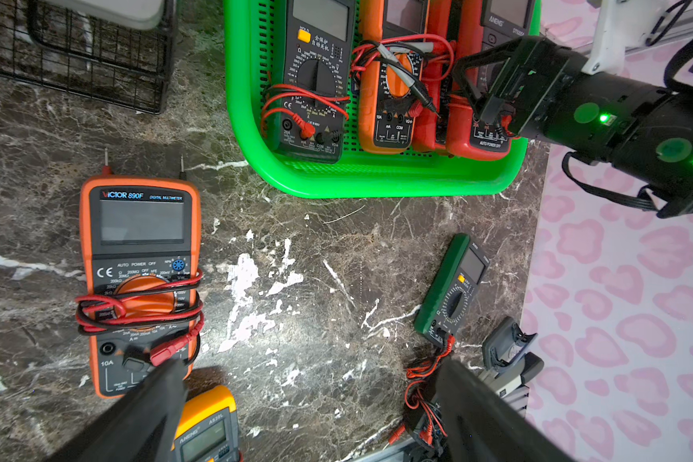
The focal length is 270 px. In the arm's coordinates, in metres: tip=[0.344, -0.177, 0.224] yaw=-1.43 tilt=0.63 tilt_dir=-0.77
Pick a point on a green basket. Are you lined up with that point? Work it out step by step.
Green basket: pixel (342, 179)
Going straight down, the gripper lands at: (210, 256)
Gap right in the picture ≈ 0.090 m
Gap up in the picture ≈ 0.071 m
Picture right, in the arm's axes = (cos(yaw), sin(yaw)) = (cos(-1.43), sin(-1.43)) = (0.140, -0.990)
Picture up, in the arm's axes = (-sin(yaw), cos(yaw)) = (0.990, 0.140)
Move = gap right × picture right + gap up × picture up = 0.090 × (0.140, -0.990) + 0.071 × (0.990, 0.140) = (0.083, -0.079) m
Target = tip + move = (0.344, -0.177) + (0.083, -0.079) = (0.427, -0.256) m
Length of the move = √(0.083² + (-0.079)²) = 0.115 m
Lined up (within 0.02 m)? 0.115 ≥ 0.02, so no
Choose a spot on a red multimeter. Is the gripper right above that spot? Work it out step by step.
Red multimeter: pixel (496, 8)
Going straight down, the gripper lands at: (210, 256)
Gap right in the picture ≈ 0.269 m
Gap up in the picture ≈ 0.239 m
Picture right, in the arm's axes = (cos(yaw), sin(yaw)) = (cos(-1.43), sin(-1.43)) = (0.140, -0.990)
Picture up, in the arm's axes = (-sin(yaw), cos(yaw)) = (0.990, 0.140)
Move = gap right × picture right + gap up × picture up = 0.269 × (0.140, -0.990) + 0.239 × (0.990, 0.140) = (0.274, -0.233) m
Target = tip + move = (0.344, -0.177) + (0.274, -0.233) = (0.618, -0.410) m
Length of the move = √(0.274² + (-0.233)²) = 0.360 m
Lined up (within 0.02 m)? 0.360 ≥ 0.02, so no
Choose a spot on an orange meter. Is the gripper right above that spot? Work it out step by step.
Orange meter: pixel (140, 317)
Going straight down, the gripper lands at: (210, 256)
Gap right in the picture ≈ -0.060 m
Gap up in the picture ≈ -0.027 m
Picture right, in the arm's axes = (cos(yaw), sin(yaw)) = (cos(-1.43), sin(-1.43)) = (0.140, -0.990)
Picture up, in the arm's axes = (-sin(yaw), cos(yaw)) = (0.990, 0.140)
Move = gap right × picture right + gap up × picture up = -0.060 × (0.140, -0.990) + (-0.027) × (0.990, 0.140) = (-0.035, 0.056) m
Target = tip + move = (0.344, -0.177) + (-0.035, 0.056) = (0.309, -0.121) m
Length of the move = √((-0.035)² + 0.056²) = 0.066 m
Lined up (within 0.02 m)? 0.066 ≥ 0.02, so no
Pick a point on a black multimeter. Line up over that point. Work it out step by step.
Black multimeter: pixel (451, 294)
Going straight down, the gripper lands at: (210, 256)
Gap right in the picture ≈ 0.351 m
Gap up in the picture ≈ -0.088 m
Picture right, in the arm's axes = (cos(yaw), sin(yaw)) = (cos(-1.43), sin(-1.43)) = (0.140, -0.990)
Picture up, in the arm's axes = (-sin(yaw), cos(yaw)) = (0.990, 0.140)
Move = gap right × picture right + gap up × picture up = 0.351 × (0.140, -0.990) + (-0.088) × (0.990, 0.140) = (-0.038, -0.360) m
Target = tip + move = (0.344, -0.177) + (-0.038, -0.360) = (0.306, -0.537) m
Length of the move = √((-0.038)² + (-0.360)²) = 0.362 m
Lined up before the move (within 0.02 m)? 0.362 ≥ 0.02, so no
